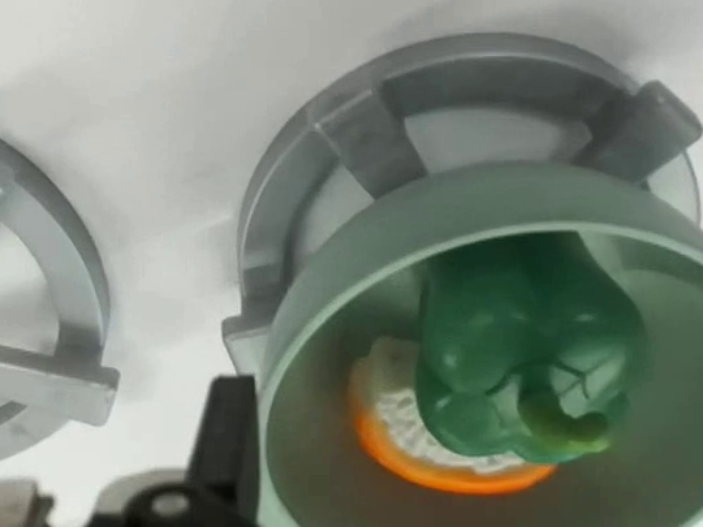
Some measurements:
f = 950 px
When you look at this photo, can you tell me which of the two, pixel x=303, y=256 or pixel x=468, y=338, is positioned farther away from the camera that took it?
pixel x=303, y=256
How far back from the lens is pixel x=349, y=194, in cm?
26.8 centimetres
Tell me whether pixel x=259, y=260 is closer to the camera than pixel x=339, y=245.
no
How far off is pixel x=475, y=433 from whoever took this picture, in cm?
20.2 centimetres
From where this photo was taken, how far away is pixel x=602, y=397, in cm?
19.3 centimetres
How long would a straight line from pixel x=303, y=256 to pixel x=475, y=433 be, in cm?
9.5 centimetres
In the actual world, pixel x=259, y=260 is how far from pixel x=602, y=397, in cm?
11.4 centimetres
